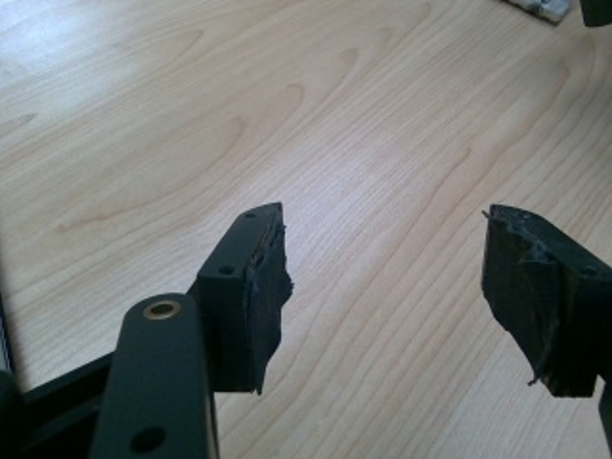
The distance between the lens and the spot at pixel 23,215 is 7.2 in.
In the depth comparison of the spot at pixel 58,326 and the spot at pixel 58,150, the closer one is the spot at pixel 58,326.
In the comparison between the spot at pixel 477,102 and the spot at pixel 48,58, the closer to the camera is the spot at pixel 48,58.
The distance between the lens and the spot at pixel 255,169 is 8.2 in.
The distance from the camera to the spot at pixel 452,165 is 9.0 in.
